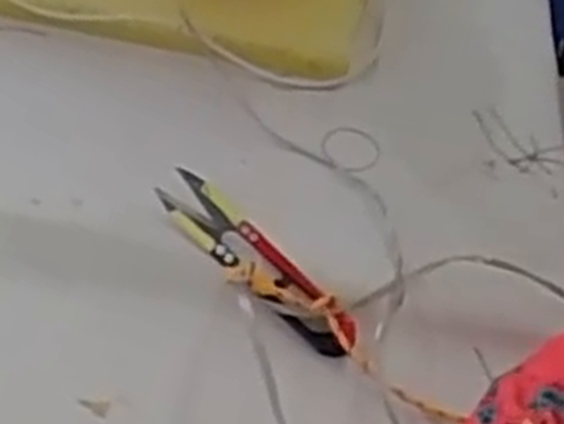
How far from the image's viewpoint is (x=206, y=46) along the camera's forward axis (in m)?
0.548

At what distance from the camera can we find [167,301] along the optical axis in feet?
1.461

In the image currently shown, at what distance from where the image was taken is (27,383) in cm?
41.4

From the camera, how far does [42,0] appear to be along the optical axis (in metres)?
0.556

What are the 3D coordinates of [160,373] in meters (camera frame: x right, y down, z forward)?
(-0.048, 0.063, 0.421)

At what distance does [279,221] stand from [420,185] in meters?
0.078

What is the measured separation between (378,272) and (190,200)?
8.6 cm

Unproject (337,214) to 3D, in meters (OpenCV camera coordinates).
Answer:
(0.024, 0.001, 0.480)

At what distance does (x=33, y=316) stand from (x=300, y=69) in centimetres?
21.1

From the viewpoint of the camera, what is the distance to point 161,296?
1.467ft

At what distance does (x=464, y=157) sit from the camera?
53.2 centimetres

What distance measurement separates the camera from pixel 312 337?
44.2 cm

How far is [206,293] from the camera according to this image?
1.467 feet

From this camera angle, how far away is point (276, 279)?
44.9cm

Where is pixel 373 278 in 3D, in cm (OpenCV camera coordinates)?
(3.8, 2.7, 46.3)
